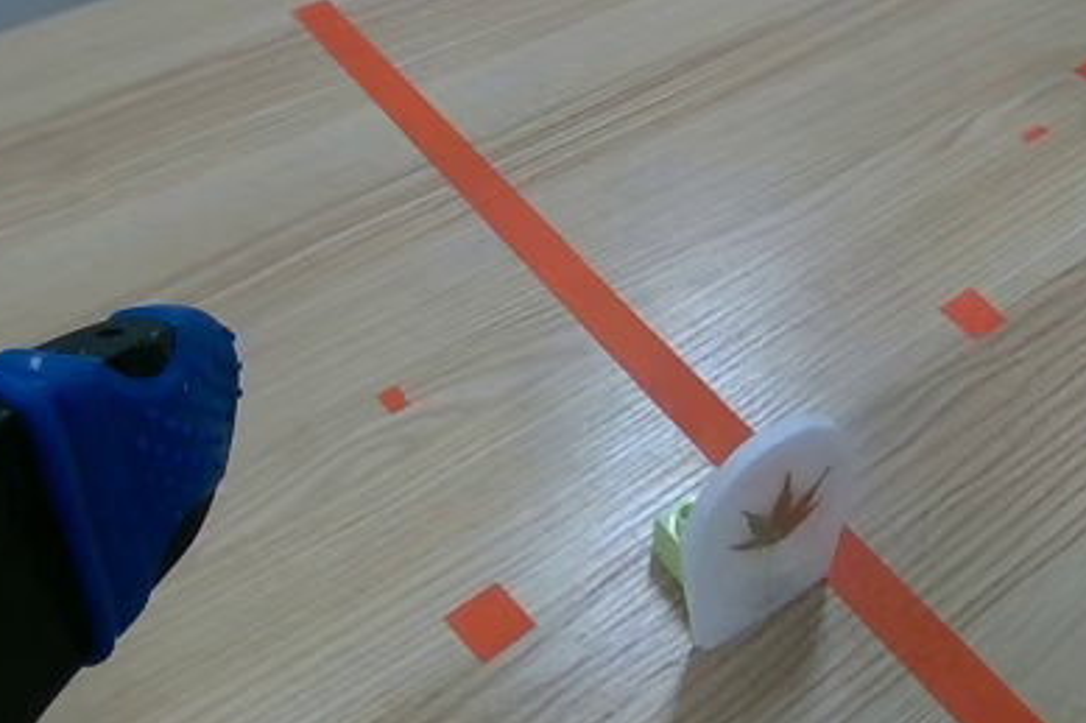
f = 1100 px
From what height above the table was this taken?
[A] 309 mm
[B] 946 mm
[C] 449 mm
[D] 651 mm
[A]
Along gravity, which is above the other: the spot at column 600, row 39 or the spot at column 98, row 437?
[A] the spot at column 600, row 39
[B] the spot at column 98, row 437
[B]
